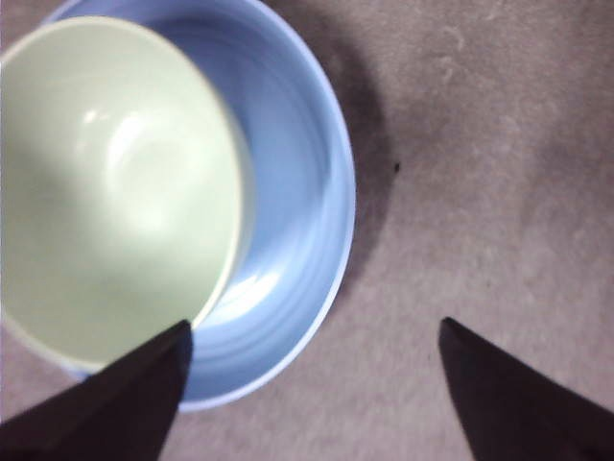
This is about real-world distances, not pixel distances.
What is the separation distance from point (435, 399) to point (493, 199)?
0.094m

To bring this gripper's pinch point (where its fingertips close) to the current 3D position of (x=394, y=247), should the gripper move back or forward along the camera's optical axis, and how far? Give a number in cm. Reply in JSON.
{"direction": "forward", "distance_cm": 7.4}

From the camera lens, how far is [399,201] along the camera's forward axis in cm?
19.5

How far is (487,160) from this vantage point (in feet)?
0.601

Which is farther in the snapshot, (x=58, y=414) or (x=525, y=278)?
(x=525, y=278)

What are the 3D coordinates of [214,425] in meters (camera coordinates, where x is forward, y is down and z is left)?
(0.232, 0.105, 0.053)

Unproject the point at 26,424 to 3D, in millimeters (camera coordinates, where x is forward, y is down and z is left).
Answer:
(73, 33, 48)

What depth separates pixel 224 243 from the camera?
21.3 cm

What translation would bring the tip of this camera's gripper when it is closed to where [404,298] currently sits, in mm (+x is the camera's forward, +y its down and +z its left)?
(75, 2, -40)

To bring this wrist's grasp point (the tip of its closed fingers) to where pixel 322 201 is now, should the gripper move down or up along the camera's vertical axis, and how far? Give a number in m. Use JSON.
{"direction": "up", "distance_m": 0.043}

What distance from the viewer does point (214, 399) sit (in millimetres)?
199

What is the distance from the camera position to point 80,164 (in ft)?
0.738

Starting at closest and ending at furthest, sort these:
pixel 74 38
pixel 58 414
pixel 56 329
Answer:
pixel 58 414
pixel 74 38
pixel 56 329

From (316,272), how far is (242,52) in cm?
10.7

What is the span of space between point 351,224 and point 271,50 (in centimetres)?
8.3

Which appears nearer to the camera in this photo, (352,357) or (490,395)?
(490,395)

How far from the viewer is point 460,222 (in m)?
0.188

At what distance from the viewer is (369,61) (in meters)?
0.192

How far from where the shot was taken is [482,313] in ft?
0.622

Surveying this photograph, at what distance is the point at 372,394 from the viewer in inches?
8.13

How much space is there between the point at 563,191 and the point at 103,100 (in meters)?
0.209

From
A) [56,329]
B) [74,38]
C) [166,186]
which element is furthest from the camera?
[166,186]

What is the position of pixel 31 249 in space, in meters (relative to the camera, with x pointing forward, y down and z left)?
(0.210, 0.010, 0.137)

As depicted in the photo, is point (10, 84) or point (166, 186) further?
point (166, 186)

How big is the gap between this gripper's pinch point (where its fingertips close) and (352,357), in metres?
0.092

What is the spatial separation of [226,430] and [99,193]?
0.467ft

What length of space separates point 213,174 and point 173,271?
0.181ft
